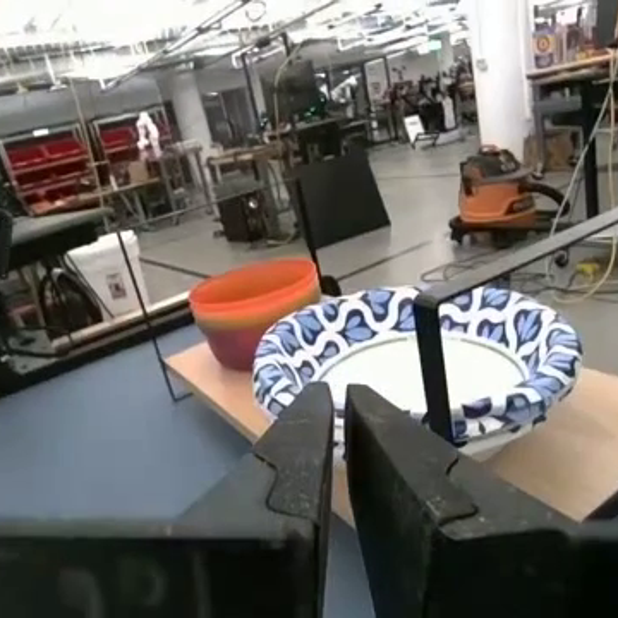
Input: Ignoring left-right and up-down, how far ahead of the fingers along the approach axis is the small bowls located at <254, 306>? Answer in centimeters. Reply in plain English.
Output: Looking down the gripper's axis, the fingertips are behind the small bowls located at <254, 306> by 36.1 cm.
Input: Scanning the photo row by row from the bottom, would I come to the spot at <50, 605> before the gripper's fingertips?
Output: Yes.
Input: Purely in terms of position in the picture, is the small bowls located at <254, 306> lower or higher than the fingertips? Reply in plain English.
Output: The small bowls located at <254, 306> is higher in the picture.
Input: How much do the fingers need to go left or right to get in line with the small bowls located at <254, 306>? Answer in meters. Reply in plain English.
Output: Relative to the jaws, the side-to-side position of the small bowls located at <254, 306> is 0.039 m to the left.
